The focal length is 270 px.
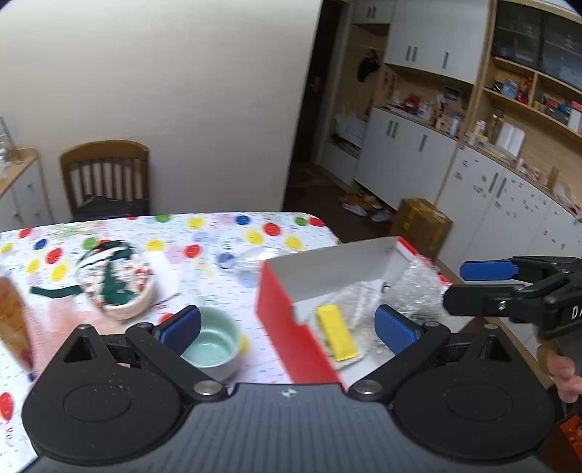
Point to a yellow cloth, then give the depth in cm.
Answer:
[337, 337], 36.7 cm

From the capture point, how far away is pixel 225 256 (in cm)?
51.2

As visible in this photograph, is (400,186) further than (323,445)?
Yes

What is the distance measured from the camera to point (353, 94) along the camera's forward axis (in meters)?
2.71

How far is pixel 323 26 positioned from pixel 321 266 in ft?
9.99

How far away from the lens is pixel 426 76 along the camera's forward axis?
5.939ft

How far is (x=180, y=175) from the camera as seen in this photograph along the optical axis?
1.18 meters

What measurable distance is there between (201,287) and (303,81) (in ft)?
3.74

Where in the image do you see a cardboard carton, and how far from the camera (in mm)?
(420,227), 1720 mm

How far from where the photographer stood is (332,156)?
296.8 centimetres

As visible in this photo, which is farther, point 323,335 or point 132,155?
point 132,155

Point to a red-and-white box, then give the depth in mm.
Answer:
(364,262), 474 mm

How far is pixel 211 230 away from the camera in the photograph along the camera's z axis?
0.57m

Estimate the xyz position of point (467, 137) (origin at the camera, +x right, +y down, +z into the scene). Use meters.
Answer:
(1.291, -0.756, 1.544)

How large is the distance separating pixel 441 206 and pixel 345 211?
0.89m

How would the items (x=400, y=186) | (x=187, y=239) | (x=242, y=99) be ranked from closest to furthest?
1. (x=187, y=239)
2. (x=242, y=99)
3. (x=400, y=186)

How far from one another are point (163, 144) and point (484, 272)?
4.004 feet

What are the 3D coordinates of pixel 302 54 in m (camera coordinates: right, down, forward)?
(0.067, -0.888, 1.066)

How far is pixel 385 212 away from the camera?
97.47 inches

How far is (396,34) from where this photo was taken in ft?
5.74
